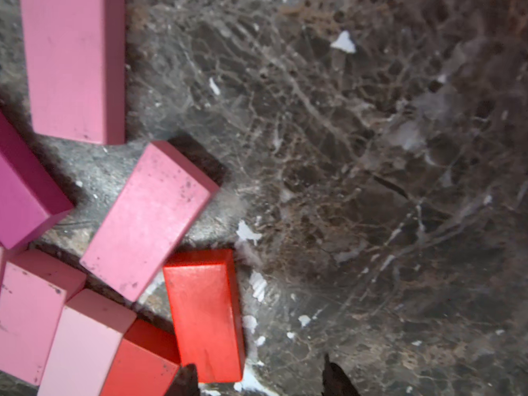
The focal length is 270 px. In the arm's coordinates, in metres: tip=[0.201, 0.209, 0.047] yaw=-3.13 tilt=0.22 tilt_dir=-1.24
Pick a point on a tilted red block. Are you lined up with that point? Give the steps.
Tilted red block: at (206, 313)
Spot straight below the gripper: (265, 311)
Gap right in the image ~ -0.026 m
Gap up in the image ~ 0.006 m
Image right, in the arm's axes = (cos(yaw), sin(yaw)) = (cos(-3.13), sin(-3.13)) = (-1.000, -0.012)
Image up, in the arm's axes = (-sin(yaw), cos(yaw)) = (0.012, -1.000)
Move = gap right * image right + gap up * image up = -0.026 * (-1.000, -0.012) + 0.006 * (0.012, -1.000) = (0.026, -0.006) m
Target = tip + move = (0.201, 0.209) + (0.026, -0.006) = (0.227, 0.203) m
Length of the move = sqrt(0.026**2 + (-0.006)**2) = 0.027 m
Lined up (within 0.02 m)? 0.027 >= 0.02, so no
